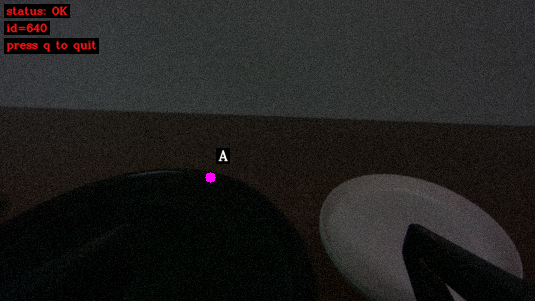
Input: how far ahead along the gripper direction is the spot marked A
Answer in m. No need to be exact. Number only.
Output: 0.27
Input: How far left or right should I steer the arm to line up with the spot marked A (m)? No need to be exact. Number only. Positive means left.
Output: 0.08
